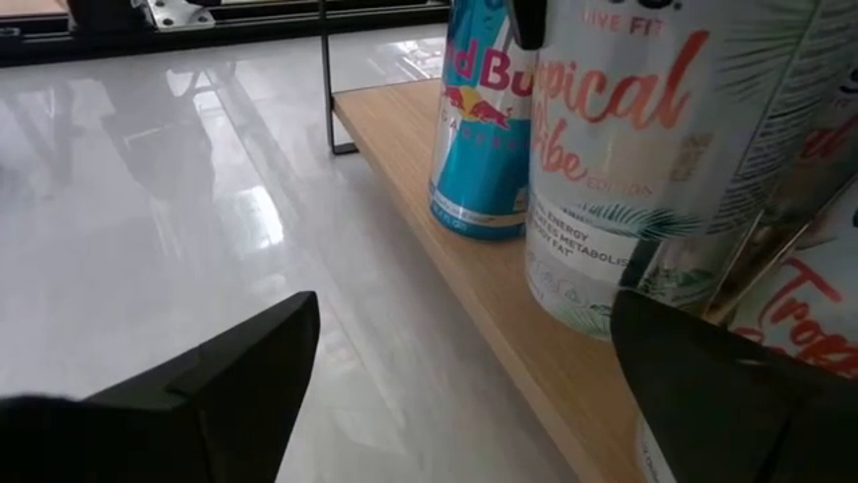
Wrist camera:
Q: Judging sizes from this photo as if everything were the same distance away, would you overestimate or underestimate the size of the white can @ x=630, y=160 relative to the blue can @ x=485, y=114?
A. underestimate B. overestimate
A: B.
Q: In which direction, rightward or leftward from the camera, would a sideways sweep of the white can @ x=630, y=160 bring it into contact with the blue can @ x=485, y=114?
A. leftward B. rightward
A: A.
Q: Would moving the gripper leftward in the image take it from the blue can @ x=485, y=114 toward the white can @ x=630, y=160?
A. yes B. no
A: B.
Q: With one ping from a sonar on the camera, would it pick up the echo off the white can @ x=630, y=160 after the one off the blue can @ x=485, y=114?
A. no B. yes
A: A.
